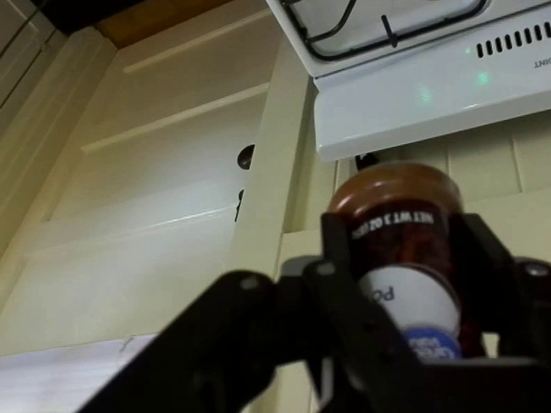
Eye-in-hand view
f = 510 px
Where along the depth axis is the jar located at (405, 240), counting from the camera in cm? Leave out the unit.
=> 14.0
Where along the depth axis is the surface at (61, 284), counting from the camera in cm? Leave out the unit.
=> 113.9
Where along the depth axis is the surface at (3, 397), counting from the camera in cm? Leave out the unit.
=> 96.4
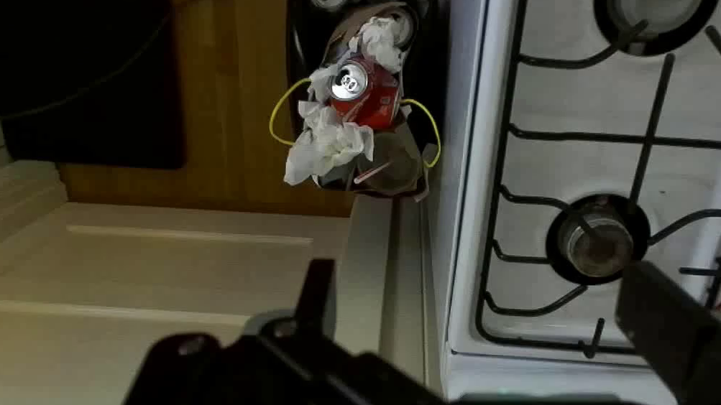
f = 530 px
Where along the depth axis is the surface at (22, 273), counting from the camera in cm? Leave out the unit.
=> 124.4
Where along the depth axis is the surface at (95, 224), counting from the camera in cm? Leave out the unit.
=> 154.2
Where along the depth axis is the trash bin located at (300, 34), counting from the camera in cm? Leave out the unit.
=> 79.4
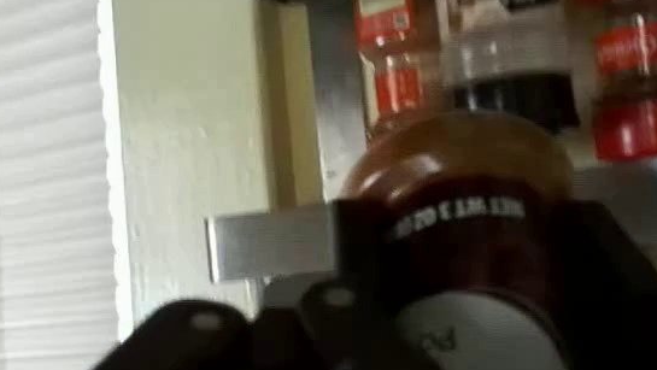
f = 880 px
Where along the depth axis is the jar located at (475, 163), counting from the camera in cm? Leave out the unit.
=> 15.3
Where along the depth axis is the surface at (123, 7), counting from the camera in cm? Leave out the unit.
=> 43.6
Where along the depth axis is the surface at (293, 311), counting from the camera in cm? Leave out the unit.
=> 13.1
